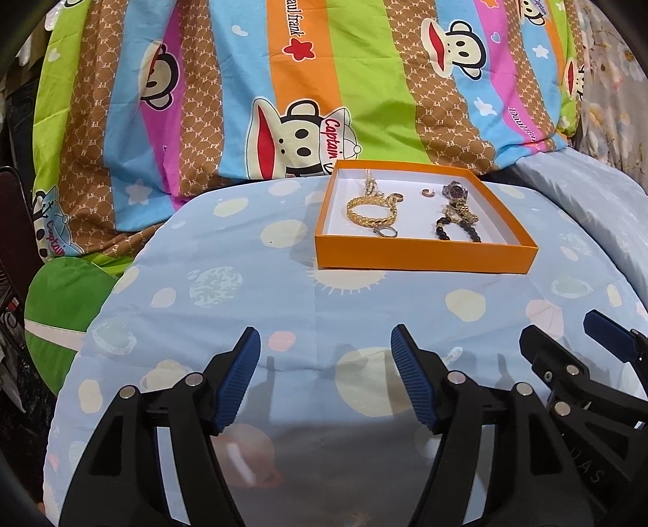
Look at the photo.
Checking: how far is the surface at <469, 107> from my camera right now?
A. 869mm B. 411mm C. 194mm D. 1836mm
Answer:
B
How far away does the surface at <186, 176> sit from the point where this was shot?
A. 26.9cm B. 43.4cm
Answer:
B
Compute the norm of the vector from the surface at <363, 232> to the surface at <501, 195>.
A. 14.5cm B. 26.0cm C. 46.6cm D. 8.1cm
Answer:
B
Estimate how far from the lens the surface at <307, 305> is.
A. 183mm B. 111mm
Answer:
A
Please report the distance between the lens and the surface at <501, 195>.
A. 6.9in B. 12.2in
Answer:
B
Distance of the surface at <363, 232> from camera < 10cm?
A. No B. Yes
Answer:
A
